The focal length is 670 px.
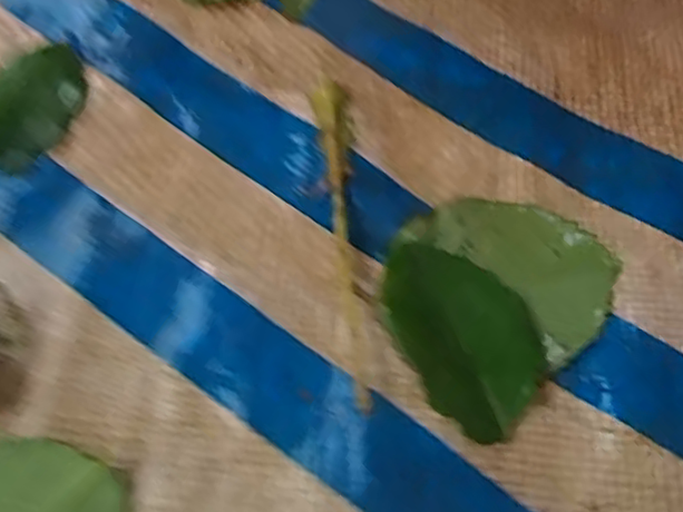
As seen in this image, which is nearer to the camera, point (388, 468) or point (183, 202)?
point (388, 468)

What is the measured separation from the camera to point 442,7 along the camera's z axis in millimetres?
188

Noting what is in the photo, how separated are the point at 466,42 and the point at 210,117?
73 mm

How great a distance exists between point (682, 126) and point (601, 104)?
0.02m

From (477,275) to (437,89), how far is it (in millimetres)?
54

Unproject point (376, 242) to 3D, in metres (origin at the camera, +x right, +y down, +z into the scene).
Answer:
(0.008, -0.003, 0.156)

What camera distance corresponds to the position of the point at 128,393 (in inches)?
5.45

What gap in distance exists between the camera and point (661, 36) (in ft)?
0.59

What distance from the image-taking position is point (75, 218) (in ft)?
0.51

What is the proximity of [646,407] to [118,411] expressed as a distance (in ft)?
0.35

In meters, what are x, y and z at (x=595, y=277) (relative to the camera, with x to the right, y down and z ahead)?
(0.057, 0.005, 0.151)

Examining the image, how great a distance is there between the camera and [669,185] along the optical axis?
16.1 centimetres

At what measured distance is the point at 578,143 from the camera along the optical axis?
0.553 ft

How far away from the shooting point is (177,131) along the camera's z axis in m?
0.17

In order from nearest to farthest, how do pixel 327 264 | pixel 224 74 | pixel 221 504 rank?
pixel 221 504
pixel 327 264
pixel 224 74

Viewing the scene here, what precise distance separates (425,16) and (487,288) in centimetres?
8.3

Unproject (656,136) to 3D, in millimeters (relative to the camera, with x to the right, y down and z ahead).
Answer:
(79, -30, 168)

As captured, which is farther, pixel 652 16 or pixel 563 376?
pixel 652 16

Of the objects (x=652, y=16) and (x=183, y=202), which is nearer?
(x=183, y=202)

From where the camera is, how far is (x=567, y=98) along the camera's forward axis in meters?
0.17

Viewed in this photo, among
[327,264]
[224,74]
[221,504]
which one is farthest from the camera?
[224,74]

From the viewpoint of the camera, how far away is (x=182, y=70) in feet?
0.57
